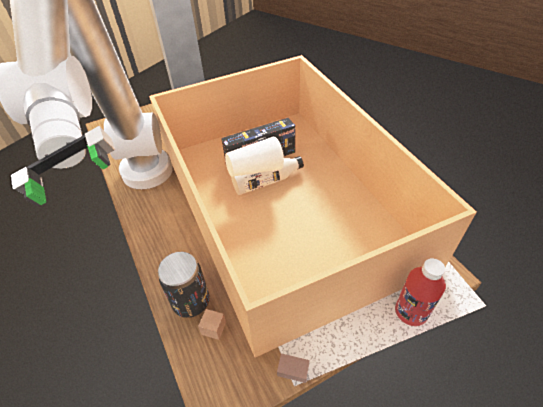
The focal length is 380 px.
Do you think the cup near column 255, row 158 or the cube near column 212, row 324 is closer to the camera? That's the cube.
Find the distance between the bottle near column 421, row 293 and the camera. That's 23.4 inches.
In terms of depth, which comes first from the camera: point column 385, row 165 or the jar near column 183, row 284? The jar near column 183, row 284 is in front.
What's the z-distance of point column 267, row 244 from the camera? Its depth is about 31.2 inches.
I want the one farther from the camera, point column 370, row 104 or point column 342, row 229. I'd go with point column 370, row 104.
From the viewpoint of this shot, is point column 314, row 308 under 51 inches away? Yep
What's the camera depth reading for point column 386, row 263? Close to 23.7 inches.
